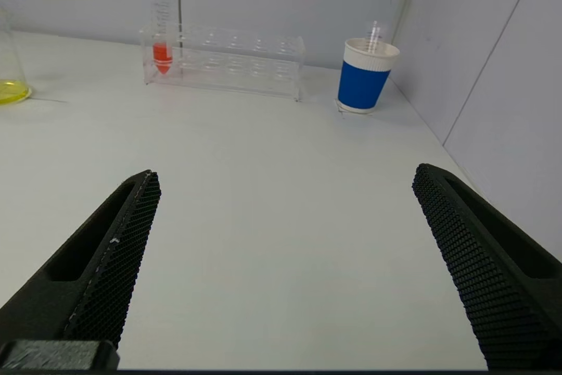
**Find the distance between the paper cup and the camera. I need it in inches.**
18.0 inches

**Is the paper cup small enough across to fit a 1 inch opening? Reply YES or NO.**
NO

